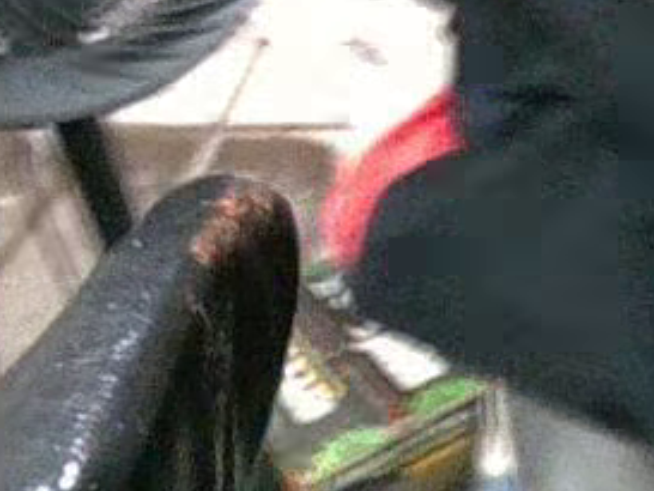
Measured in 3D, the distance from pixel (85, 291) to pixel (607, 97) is 24.3 cm.
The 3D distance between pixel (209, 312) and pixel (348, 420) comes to 81.6 cm.
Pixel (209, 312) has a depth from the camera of 7.5 cm.
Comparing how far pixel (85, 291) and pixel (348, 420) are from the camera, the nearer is pixel (85, 291).
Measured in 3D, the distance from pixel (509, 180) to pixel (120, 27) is 26.0 cm.
